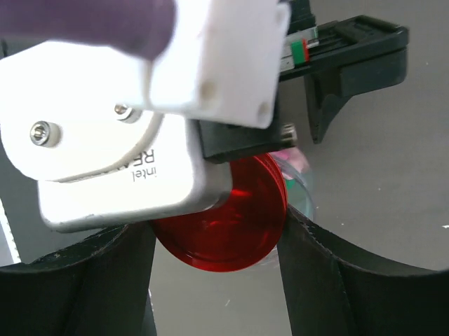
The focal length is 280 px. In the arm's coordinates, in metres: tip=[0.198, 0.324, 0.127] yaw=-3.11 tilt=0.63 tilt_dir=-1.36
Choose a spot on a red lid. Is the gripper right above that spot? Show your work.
Red lid: pixel (226, 238)
Going straight down, the gripper lands at: (217, 207)
Offset right in the image ≈ 0.008 m
Offset up in the image ≈ -0.003 m
Image right, in the arm's axes = (cos(yaw), sin(yaw)) = (cos(-3.11), sin(-3.11)) = (-1.000, -0.032)
Image up, in the arm's axes = (-sin(yaw), cos(yaw)) = (0.032, -1.000)
Move = offset right * image right + offset up * image up = 0.008 * (-1.000, -0.032) + (-0.003) * (0.032, -1.000) = (-0.008, 0.003) m
New position = tip + move = (0.198, 0.324) + (-0.008, 0.003) = (0.190, 0.327) m
Distance to move = sqrt((-0.008)^2 + 0.003^2) = 0.009 m
Lined up (within 0.02 m)? 0.009 < 0.02, so yes
